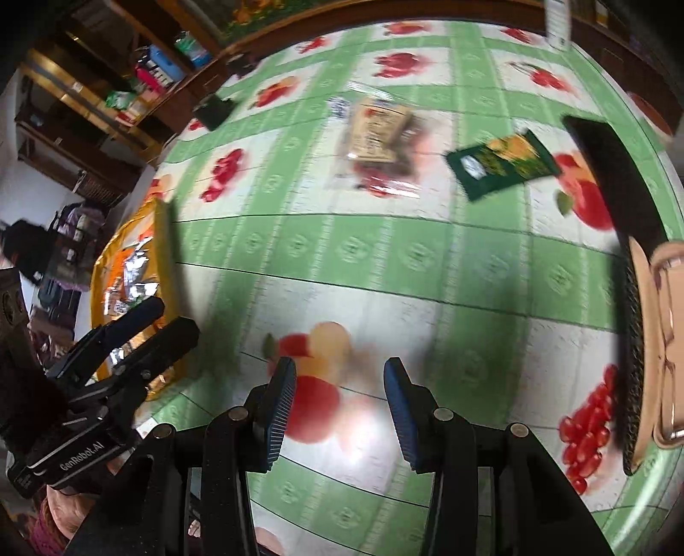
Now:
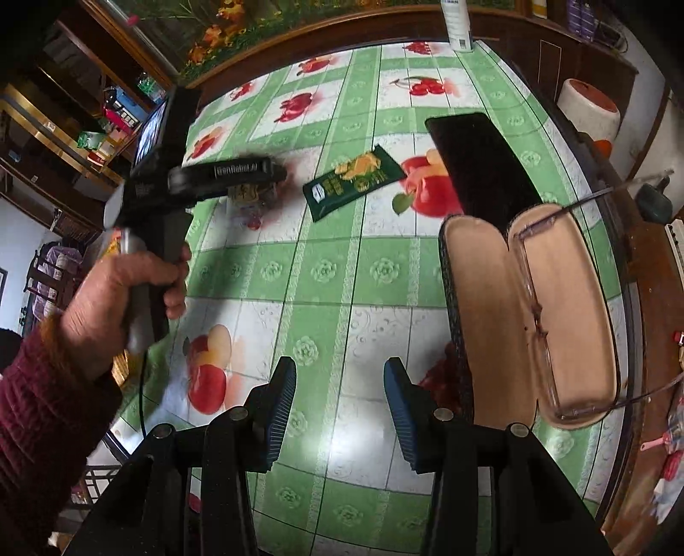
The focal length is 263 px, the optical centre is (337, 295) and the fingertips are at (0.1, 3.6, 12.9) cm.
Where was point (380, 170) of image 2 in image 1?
[539, 159]
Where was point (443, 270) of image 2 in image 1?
[629, 295]
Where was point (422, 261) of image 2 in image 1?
[590, 274]
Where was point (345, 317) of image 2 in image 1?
[522, 331]
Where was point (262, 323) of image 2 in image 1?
[408, 328]
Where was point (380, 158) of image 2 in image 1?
[533, 145]
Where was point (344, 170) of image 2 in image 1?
[499, 147]
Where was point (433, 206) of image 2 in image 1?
[590, 214]
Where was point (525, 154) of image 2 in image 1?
[647, 179]
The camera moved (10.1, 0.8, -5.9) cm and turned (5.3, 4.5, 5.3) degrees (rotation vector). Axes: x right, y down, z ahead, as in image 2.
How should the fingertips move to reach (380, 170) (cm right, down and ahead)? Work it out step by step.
Same point in image 1: (539, 159)
Lens distortion: too large to triangulate
Depth ≈ 22.5 cm
Right of the camera ≈ 4.0 cm
Down from the camera ≈ -11.7 cm
From the fingertips = (right, down, depth) − fingertips = (4.0, -11.7, 22.5) − (0.1, 3.6, 12.9) = (3.9, -15.3, 9.6) cm
Between the fingers? no
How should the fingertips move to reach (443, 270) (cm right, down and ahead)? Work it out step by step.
Same point in image 1: (629, 295)
Lens distortion: too large to triangulate
Depth ≈ 15.0 cm
Right of the camera ≈ 6.4 cm
Down from the camera ≈ -1.5 cm
From the fingertips = (right, down, depth) − fingertips = (6.4, -1.5, 15.0) − (0.1, 3.6, 12.9) = (6.3, -5.1, 2.1) cm
Between the fingers? no
